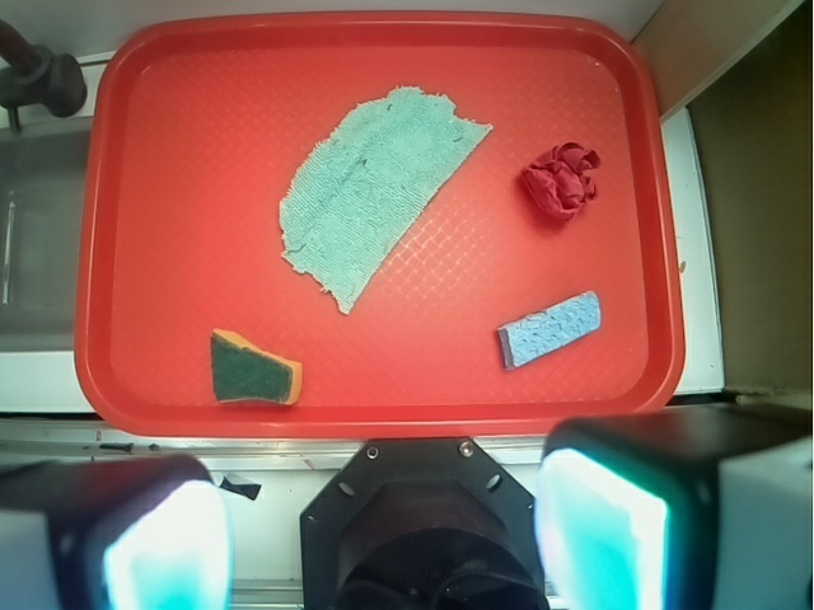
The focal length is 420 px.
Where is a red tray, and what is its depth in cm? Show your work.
Pixel: (380, 413)
Edge pixels: (82, 232), (670, 218)
Size in the image = √((670 - 82)² + (232 - 218)²) = 588 px
Real size ≈ 41.4 cm
Depth = focal length × real size / size in the image = 420 × 41.4 / 588 = 29.6 cm
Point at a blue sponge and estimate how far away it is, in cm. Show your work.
Pixel: (550, 331)
Edge pixels: (502, 350), (601, 309)
Size in the image = √((601 - 502)² + (350 - 309)²) = 107 px
Real size ≈ 7.7 cm
Depth = focal length × real size / size in the image = 420 × 7.7 / 107 = 30.2 cm
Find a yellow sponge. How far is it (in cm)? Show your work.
Pixel: (256, 370)
Edge pixels: (211, 365), (301, 369)
Size in the image = √((301 - 211)² + (369 - 365)²) = 90 px
Real size ≈ 5.9 cm
Depth = focal length × real size / size in the image = 420 × 5.9 / 90 = 27.5 cm
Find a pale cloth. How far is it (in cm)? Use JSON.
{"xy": [375, 191], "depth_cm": 30.0}
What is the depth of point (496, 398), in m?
0.291
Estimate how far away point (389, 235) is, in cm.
29.8
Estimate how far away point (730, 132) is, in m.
0.290
